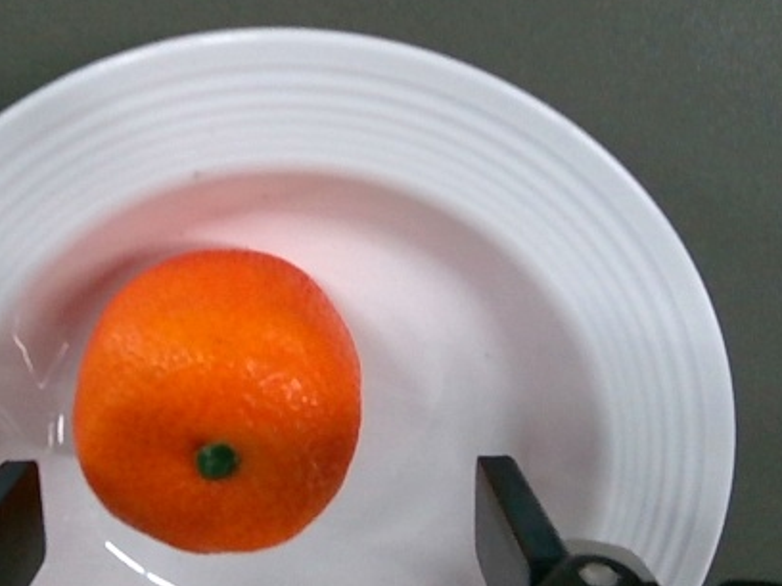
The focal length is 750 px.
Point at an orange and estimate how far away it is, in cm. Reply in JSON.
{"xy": [217, 401], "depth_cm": 14.4}
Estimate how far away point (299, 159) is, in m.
0.17
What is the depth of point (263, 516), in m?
0.15
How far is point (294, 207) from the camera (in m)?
0.18
